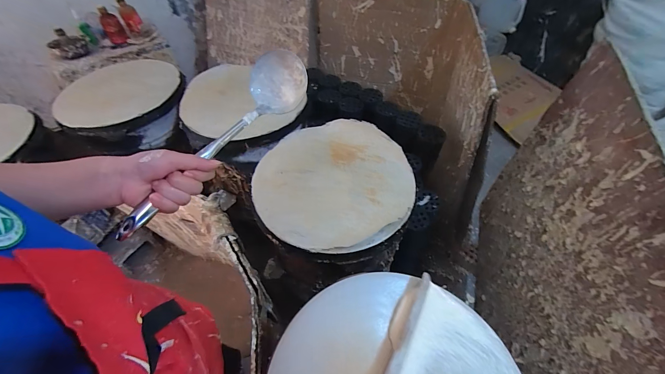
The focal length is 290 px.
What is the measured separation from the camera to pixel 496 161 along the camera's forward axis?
6.604 ft

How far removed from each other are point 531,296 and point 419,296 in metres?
0.526

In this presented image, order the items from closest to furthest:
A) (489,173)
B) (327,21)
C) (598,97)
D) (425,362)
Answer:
(425,362) → (598,97) → (327,21) → (489,173)

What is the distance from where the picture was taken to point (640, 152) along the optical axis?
0.607m

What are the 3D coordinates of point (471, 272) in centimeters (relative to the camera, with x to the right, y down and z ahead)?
(70.0, 42.9, 145.3)

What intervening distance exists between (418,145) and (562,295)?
60.5 cm

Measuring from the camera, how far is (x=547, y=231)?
846 millimetres

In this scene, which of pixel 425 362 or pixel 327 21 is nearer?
pixel 425 362

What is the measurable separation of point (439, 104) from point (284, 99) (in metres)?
1.388

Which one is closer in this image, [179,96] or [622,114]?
[622,114]

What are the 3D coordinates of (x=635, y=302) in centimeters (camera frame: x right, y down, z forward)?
(52.2, 19.8, 49.7)

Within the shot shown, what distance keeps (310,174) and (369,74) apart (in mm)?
1102

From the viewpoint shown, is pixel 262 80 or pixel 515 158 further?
pixel 515 158

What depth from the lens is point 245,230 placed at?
114.3 cm

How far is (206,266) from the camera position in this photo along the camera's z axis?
1521 mm

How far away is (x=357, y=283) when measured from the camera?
0.527 meters

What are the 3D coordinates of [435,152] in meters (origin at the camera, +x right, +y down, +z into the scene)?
(0.380, -0.127, 1.070)

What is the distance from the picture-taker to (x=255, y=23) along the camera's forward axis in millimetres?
1524

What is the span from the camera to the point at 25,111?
0.909m

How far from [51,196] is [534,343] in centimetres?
99.2

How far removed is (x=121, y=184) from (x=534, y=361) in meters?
0.924

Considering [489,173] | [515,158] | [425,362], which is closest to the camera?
[425,362]

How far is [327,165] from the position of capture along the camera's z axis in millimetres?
729
